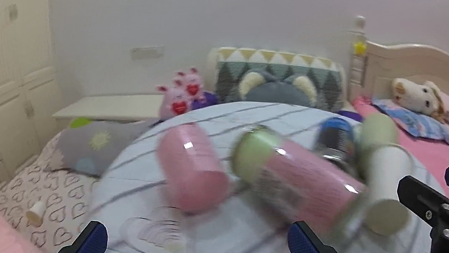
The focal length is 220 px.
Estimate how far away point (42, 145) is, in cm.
154.2
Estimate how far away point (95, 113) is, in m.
1.232
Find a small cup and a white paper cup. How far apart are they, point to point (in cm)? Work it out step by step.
Small cup: at (197, 181), depth ≈ 18.6 cm
White paper cup: at (383, 160), depth ≈ 17.9 cm
Difference in the image plane ≈ 20.8 cm
Depth difference = 18.6 - 17.9 = 0.7 cm
Distance = √(difference in the image plane² + depth difference²) = √(20.8² + 0.7²) = 20.8 cm
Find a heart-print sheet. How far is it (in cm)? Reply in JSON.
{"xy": [65, 192], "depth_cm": 87.6}
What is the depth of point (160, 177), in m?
0.261
